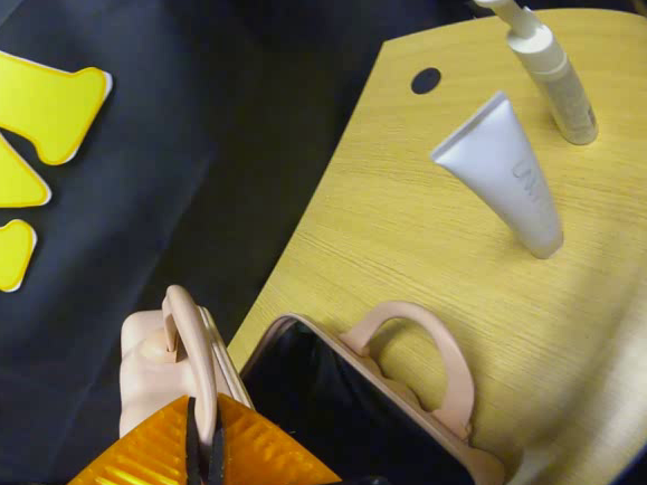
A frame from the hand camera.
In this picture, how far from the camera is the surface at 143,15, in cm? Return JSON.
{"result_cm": 29.1}
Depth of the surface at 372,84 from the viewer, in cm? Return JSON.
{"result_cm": 52.0}
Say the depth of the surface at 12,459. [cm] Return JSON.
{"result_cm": 32.1}
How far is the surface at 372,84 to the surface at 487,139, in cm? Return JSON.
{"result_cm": 42.2}
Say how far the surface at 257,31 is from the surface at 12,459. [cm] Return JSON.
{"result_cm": 86.9}
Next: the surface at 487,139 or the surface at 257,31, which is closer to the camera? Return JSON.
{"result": "surface at 487,139"}
